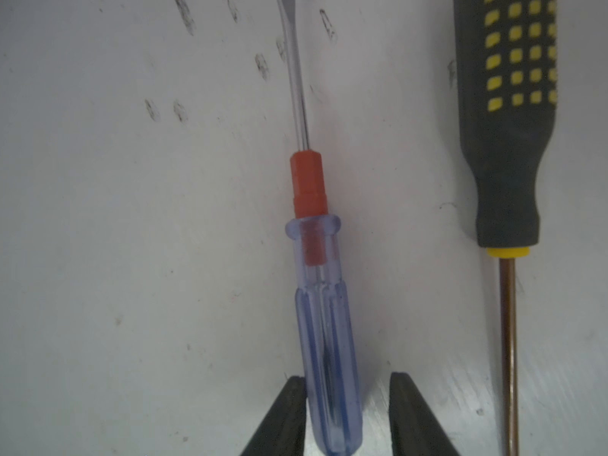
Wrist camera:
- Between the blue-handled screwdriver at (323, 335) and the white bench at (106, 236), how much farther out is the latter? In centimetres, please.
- 3.4 cm
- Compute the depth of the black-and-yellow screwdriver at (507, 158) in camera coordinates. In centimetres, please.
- 7.6 cm
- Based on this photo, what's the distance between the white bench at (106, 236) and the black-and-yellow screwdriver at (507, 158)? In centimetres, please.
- 16.0 cm
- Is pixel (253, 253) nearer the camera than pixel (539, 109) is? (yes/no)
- No
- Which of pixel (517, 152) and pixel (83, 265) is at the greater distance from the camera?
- Pixel (83, 265)
